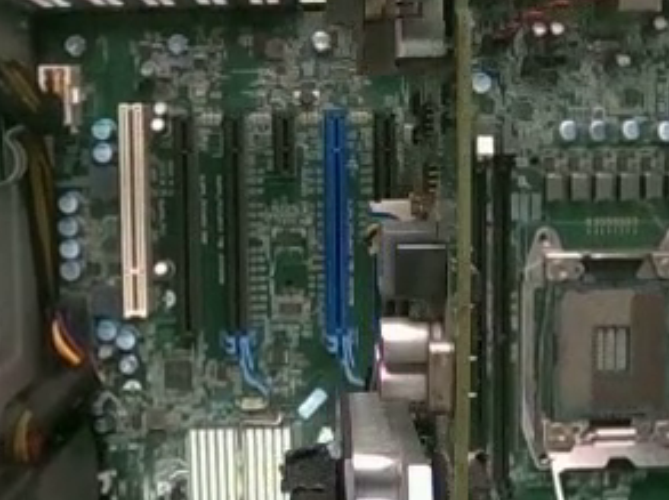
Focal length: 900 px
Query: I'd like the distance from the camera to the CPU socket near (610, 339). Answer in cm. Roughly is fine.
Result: It's 38 cm away.
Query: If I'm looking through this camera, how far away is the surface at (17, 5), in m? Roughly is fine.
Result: Looks like 0.34 m.
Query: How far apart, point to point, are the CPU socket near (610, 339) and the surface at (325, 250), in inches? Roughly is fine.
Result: My estimate is 5 in.
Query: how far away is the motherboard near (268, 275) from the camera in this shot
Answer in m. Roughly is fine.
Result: Close to 0.37 m.
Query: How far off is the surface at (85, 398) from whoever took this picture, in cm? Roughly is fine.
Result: Somewhere near 33 cm.
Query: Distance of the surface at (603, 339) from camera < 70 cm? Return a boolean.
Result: true
